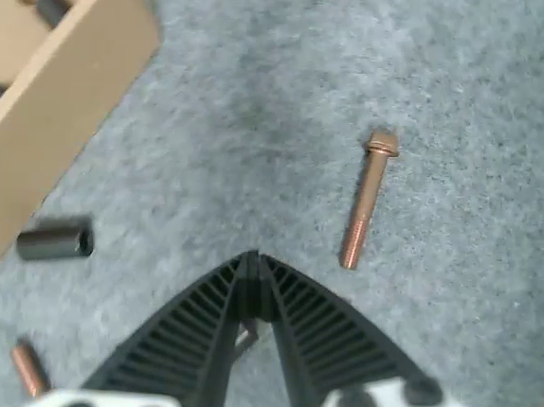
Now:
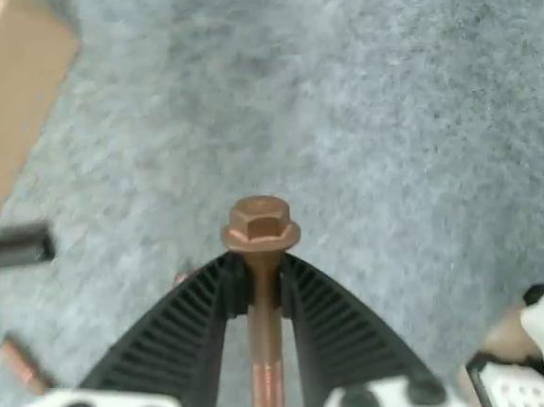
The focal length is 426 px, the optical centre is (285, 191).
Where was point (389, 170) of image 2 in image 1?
[450, 195]
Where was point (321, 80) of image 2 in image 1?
[386, 100]
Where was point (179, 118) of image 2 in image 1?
[240, 124]
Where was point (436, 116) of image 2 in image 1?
[500, 145]
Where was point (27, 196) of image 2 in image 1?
[76, 186]
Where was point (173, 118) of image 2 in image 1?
[235, 123]
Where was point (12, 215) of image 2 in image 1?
[58, 204]
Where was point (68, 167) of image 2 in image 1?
[122, 161]
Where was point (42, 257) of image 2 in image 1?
[78, 251]
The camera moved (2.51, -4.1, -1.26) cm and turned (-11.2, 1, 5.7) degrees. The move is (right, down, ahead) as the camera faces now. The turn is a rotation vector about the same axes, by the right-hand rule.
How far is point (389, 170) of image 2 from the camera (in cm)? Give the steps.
Same point in image 1: (450, 195)
Lens distortion: small
Without the rotation = (450, 195) rotated by (11.2, -1, -5.7) degrees = (440, 95)
Disparity in y = 95 - 170 = -75 px
Pixels from centre = 95 - 191 = -96 px
Depth = (focal length * move down - pixels from centre * move ahead) / disparity = (426 * (-4.1) - (-96) * (-1.26)) / (-75) = (-1746.6 - 120.96) / (-75) = -1867.56 / (-75) = 24.9 cm
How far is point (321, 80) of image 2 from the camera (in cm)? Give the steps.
Same point in image 1: (386, 100)
Lens distortion: small
Without the rotation = (386, 100) rotated by (11.2, -1, -5.7) degrees = (370, -2)
Disparity in y = -2 - 80 = -82 px
Pixels from centre = -2 - 191 = -193 px
Depth = (focal length * move down - pixels from centre * move ahead) / disparity = (426 * (-4.1) - (-193) * (-1.26)) / (-82) = (-1746.6 - 243.18) / (-82) = -1989.78 / (-82) = 24.3 cm
